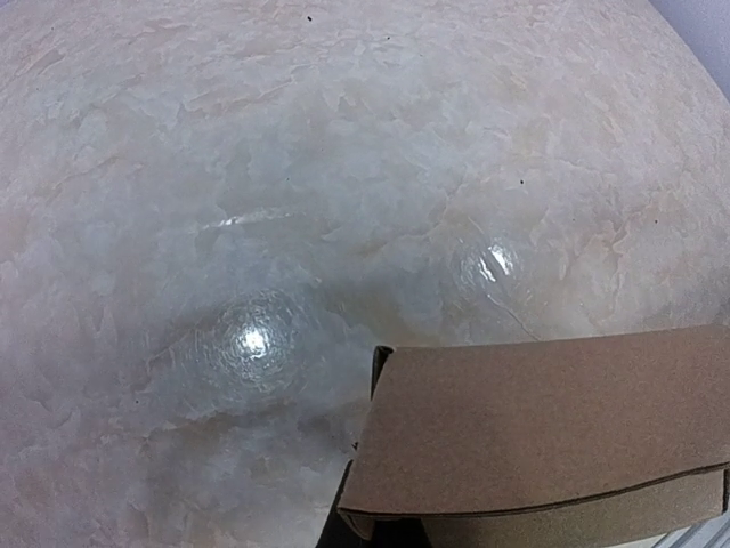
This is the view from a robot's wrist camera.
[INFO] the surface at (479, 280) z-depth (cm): 22.3
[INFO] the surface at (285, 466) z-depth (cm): 18.0
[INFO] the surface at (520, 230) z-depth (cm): 23.7
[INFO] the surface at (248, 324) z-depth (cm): 20.0
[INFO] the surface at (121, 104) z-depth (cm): 23.5
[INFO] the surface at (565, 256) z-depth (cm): 23.5
